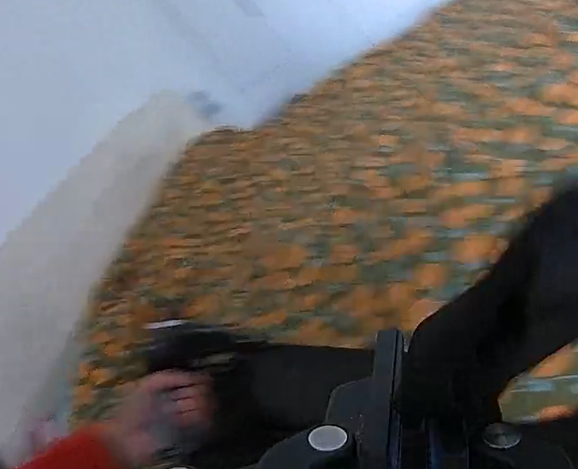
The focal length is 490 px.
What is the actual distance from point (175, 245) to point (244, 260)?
15.49 inches

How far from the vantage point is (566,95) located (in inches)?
25.13

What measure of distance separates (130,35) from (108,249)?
134.5cm

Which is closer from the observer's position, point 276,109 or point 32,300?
point 32,300

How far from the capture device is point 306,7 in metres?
2.38

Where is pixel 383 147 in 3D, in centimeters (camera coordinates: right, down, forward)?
(20.4, -19.2, 104.7)

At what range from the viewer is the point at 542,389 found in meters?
0.36

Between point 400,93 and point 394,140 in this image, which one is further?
point 400,93

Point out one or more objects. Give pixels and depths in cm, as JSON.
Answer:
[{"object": "pale headboard", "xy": [30, 274], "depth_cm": 138.1}]

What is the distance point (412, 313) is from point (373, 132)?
67.5cm

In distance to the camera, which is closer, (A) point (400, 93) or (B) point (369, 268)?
(B) point (369, 268)

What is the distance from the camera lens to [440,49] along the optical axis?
1259 millimetres

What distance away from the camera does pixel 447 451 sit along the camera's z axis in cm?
7.7

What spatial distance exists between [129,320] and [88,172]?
0.73 metres

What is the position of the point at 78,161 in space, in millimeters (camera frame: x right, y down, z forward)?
(-827, -266, 1749)

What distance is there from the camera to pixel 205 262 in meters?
1.40

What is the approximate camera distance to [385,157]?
998mm

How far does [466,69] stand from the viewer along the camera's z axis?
3.336ft
